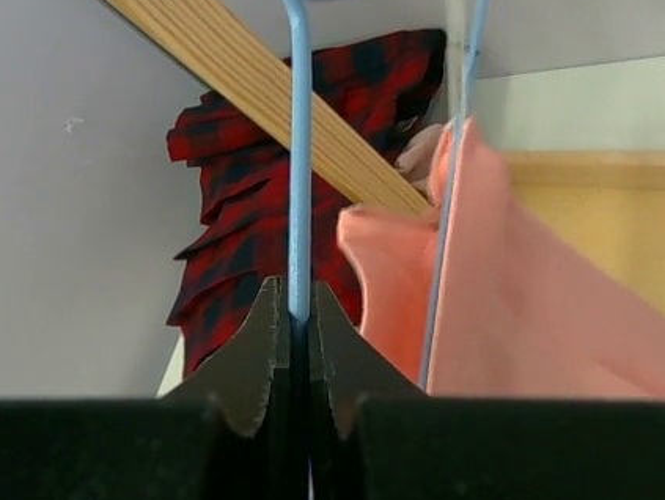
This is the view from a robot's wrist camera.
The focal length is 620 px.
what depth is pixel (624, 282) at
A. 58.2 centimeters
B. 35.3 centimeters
A.

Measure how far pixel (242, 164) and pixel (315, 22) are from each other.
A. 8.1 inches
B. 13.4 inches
A.

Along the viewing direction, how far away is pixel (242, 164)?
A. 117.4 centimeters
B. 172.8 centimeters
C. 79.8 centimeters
C.

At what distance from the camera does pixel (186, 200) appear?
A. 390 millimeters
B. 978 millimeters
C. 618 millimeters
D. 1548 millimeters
B.

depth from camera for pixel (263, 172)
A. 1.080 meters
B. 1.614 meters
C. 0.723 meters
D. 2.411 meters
C.

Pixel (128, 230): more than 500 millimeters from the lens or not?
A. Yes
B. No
A.

